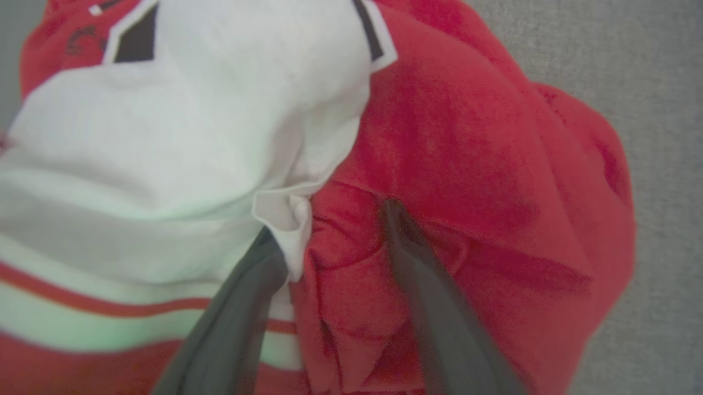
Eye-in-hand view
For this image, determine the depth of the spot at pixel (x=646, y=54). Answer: 9.7 cm
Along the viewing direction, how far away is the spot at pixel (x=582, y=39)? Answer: 9.9 cm
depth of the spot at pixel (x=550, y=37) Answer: 9.9 cm
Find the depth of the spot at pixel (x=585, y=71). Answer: 9.8 cm
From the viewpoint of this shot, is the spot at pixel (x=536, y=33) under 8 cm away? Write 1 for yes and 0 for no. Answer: 0
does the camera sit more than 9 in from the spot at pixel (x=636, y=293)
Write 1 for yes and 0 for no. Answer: 0
